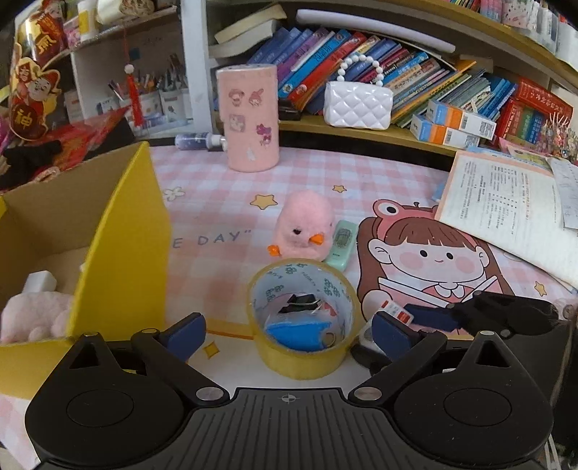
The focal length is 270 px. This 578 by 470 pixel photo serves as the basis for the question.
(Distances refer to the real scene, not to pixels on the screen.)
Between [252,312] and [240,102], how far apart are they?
0.29 meters

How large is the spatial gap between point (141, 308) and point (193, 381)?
13.4 cm

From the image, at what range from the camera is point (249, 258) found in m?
0.28

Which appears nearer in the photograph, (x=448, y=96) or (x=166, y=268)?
(x=166, y=268)

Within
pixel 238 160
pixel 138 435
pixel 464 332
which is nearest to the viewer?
pixel 138 435

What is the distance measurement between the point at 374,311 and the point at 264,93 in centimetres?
30.6

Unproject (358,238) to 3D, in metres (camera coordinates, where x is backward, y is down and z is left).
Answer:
(-0.303, -0.013, -0.078)

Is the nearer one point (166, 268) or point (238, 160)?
point (166, 268)

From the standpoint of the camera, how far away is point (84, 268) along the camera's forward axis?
10.8 centimetres

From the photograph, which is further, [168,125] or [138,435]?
[168,125]

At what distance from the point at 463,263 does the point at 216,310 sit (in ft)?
0.92

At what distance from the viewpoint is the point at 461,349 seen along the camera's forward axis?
0.08 m

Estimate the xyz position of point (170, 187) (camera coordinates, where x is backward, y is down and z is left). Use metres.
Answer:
(-0.380, -0.095, 0.185)

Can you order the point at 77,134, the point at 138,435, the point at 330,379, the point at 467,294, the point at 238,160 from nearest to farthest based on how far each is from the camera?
the point at 138,435 < the point at 330,379 < the point at 467,294 < the point at 238,160 < the point at 77,134

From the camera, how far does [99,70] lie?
0.49 meters

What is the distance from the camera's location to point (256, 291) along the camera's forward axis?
0.20 m

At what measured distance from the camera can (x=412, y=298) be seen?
24.3 centimetres

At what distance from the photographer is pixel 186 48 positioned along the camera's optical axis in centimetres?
35.5

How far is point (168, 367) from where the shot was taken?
0.07 m

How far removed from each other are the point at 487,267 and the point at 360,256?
0.17m

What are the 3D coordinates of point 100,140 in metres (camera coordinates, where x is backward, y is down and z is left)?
(-0.425, -0.226, 0.395)

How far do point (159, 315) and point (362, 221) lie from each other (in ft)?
0.82

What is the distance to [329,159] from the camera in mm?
444
